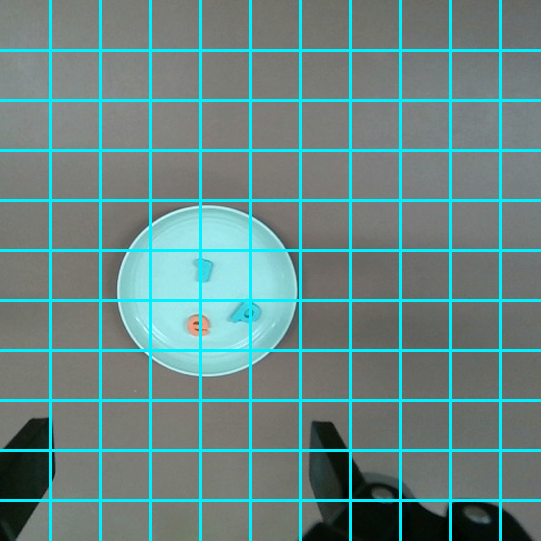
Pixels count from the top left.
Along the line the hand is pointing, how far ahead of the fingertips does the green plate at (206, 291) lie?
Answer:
34.1 cm
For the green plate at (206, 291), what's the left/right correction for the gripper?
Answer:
right 0.5 cm
